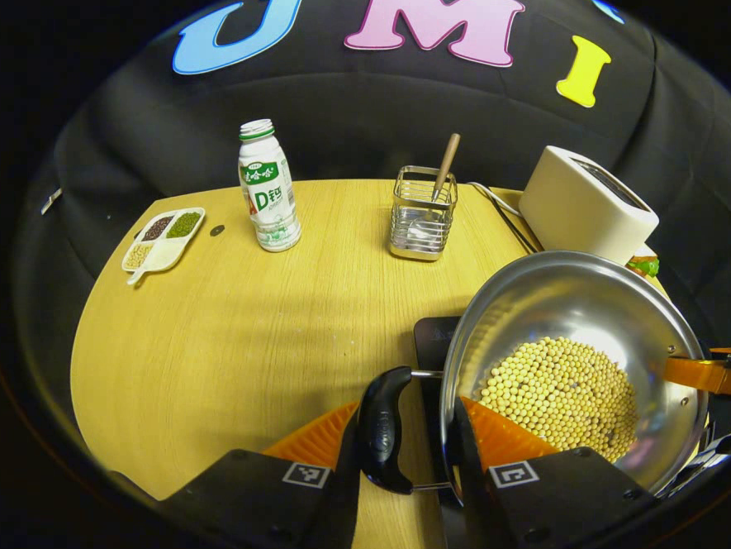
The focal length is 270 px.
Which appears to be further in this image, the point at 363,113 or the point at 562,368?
the point at 363,113

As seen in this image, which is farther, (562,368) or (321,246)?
(321,246)

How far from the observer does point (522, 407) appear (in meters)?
0.151

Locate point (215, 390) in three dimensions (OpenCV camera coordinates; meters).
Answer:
(-0.163, 0.132, 0.220)

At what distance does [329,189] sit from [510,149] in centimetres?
43.1

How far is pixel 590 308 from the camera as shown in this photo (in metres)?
0.184

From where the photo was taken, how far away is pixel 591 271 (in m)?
0.171

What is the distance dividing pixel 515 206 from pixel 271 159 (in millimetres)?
435

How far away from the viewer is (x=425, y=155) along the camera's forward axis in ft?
1.733

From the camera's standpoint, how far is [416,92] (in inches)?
16.03

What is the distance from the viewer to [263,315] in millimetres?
288

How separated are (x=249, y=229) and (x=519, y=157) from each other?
613 mm

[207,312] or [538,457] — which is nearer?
[538,457]

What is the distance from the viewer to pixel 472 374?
162 mm

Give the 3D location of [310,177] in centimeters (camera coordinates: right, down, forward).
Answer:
(-13.2, -25.0, 56.2)

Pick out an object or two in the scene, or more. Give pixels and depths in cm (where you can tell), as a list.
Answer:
- divided dish [163, 240]
- steel pot [576, 311]: 19.0 cm
- bottle [266, 185]: 28.1 cm
- cooktop [431, 330]: 21.2 cm
- wire basket [423, 215]

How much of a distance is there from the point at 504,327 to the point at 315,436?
161mm

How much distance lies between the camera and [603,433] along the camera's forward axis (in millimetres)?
114
